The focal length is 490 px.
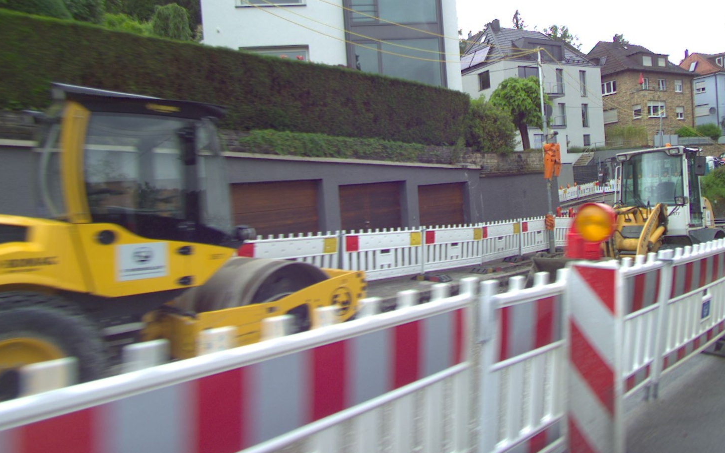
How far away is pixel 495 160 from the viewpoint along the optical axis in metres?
15.5

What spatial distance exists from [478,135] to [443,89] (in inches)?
91.3

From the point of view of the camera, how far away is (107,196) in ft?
14.1

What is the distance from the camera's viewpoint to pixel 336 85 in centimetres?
1143

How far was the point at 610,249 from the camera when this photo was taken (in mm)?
8270

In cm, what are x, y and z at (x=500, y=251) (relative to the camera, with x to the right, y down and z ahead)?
(365, 63, 1284)

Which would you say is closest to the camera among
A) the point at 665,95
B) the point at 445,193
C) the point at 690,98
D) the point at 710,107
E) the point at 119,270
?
the point at 119,270

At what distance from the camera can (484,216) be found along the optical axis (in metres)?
14.8

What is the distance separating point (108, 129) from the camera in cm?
528

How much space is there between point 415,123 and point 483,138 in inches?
132

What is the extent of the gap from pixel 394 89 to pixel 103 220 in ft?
31.2

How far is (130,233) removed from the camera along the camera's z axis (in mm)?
4422

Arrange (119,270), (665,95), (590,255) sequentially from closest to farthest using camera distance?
(119,270) < (590,255) < (665,95)

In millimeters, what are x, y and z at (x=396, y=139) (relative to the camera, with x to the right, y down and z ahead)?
(915, -2216, 12854)

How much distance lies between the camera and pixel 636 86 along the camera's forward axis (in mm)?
49614

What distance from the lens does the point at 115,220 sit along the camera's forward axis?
14.2 feet

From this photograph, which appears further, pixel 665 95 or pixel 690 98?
pixel 690 98

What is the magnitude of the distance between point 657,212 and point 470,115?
748cm

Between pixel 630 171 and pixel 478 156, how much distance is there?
5.49 m

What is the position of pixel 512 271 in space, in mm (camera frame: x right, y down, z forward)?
(3542, 1015, 11484)

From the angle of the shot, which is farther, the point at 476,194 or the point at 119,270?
the point at 476,194

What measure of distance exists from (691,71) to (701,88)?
7994mm

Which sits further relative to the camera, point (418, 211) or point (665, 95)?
point (665, 95)
